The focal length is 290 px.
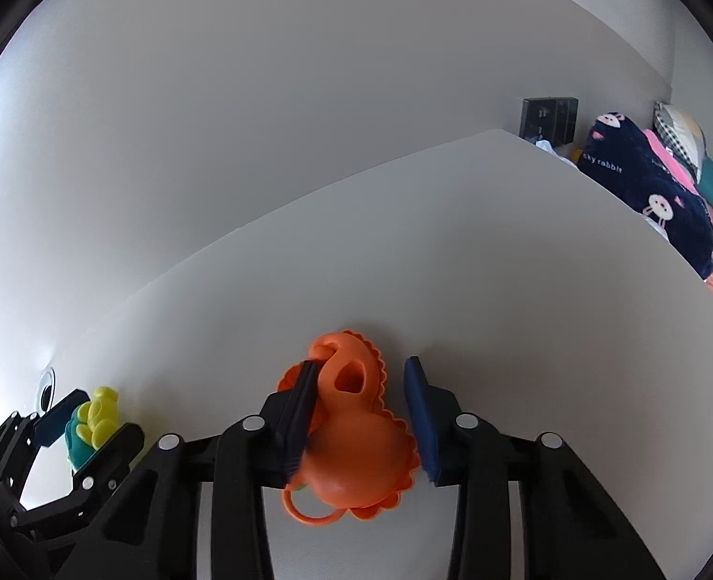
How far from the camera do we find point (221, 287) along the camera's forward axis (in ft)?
0.599

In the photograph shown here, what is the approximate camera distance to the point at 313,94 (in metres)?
0.180

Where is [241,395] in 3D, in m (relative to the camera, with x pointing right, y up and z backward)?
(-0.059, -0.054, -0.133)

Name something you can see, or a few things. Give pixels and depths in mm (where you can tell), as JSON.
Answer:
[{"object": "navy blanket", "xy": [652, 200]}, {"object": "wall", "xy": [313, 96], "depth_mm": 181}, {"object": "orange toy", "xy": [356, 431], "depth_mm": 84}]

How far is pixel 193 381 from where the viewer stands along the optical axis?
14.2 cm

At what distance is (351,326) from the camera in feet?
0.491

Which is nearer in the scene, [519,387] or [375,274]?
[519,387]

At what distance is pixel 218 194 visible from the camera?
0.198 meters

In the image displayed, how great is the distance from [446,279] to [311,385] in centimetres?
9.8

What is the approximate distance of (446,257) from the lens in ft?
0.553

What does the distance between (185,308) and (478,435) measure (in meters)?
0.190

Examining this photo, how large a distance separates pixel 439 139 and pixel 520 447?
0.280 m

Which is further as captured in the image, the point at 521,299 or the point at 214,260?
the point at 214,260

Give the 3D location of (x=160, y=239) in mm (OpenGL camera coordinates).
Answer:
(-158, 42, -193)

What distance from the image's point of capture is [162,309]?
18.1cm

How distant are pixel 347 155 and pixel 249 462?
0.233 meters

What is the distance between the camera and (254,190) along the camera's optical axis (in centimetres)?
21.2

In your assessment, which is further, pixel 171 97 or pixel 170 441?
pixel 171 97
